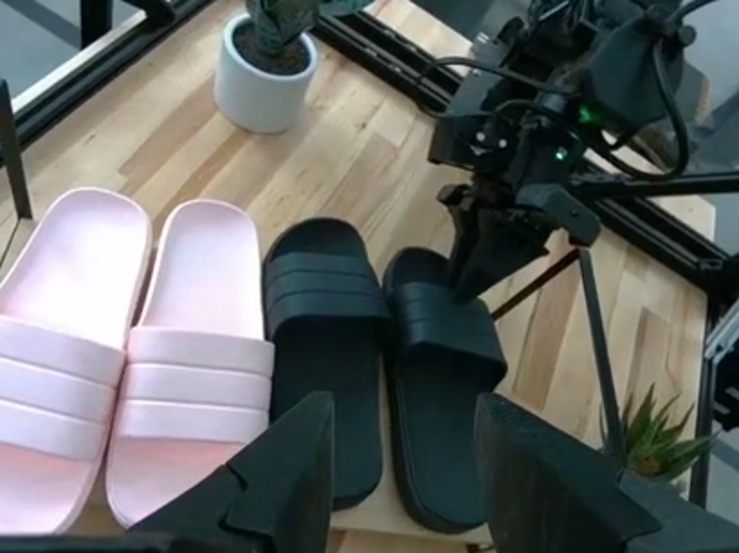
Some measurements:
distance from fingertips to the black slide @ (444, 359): 353 millimeters
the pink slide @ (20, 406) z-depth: 332 millimeters
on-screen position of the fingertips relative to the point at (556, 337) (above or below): below
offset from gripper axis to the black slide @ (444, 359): 52 millimeters right / 128 millimeters down
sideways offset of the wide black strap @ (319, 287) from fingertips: 43 millimeters left
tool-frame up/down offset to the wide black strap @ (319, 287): 70 millimeters down
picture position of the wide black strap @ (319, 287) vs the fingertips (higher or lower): higher
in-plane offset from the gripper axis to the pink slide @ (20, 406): 207 millimeters left / 103 millimeters down
